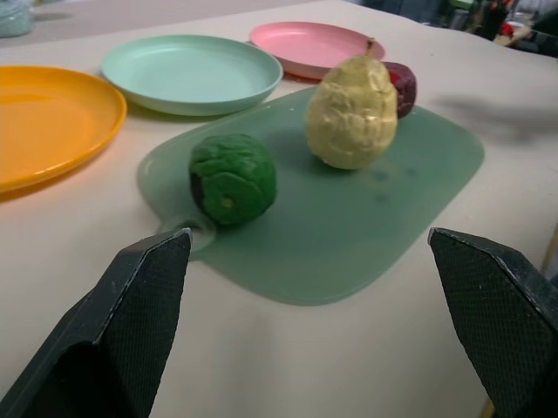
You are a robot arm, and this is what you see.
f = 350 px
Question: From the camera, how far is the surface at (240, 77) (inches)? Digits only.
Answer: 16.2

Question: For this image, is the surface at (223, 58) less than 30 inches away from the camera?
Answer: yes

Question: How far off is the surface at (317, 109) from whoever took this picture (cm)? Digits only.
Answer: 25.4

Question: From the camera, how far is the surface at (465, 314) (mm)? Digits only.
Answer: 83

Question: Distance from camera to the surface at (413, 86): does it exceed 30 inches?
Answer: no

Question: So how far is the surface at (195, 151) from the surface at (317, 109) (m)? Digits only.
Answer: 0.101

